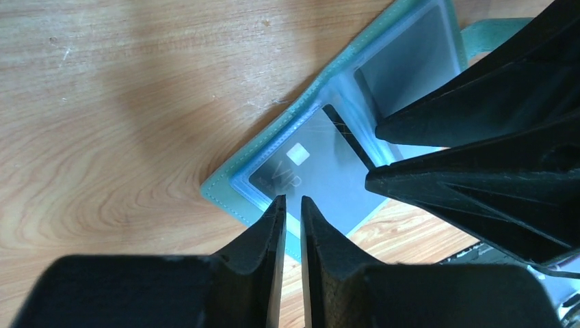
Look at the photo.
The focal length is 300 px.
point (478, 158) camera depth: 10.4 cm
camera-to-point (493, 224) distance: 13.1 cm
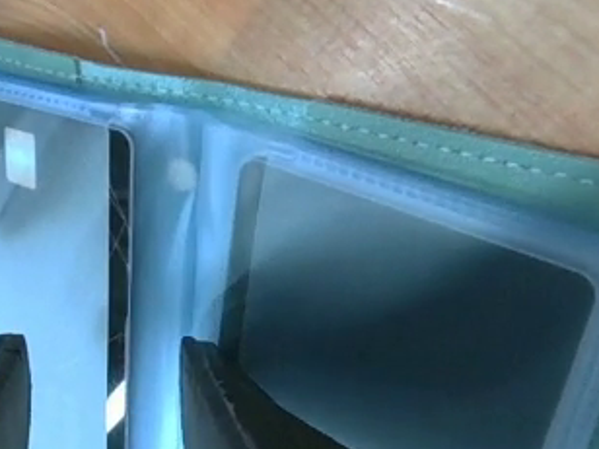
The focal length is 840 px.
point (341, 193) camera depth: 13.0 cm
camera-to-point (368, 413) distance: 13.6 cm
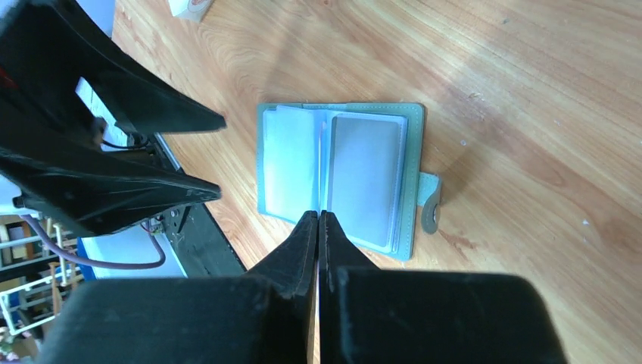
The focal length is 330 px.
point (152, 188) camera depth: 19.1 cm
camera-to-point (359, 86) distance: 22.9 cm
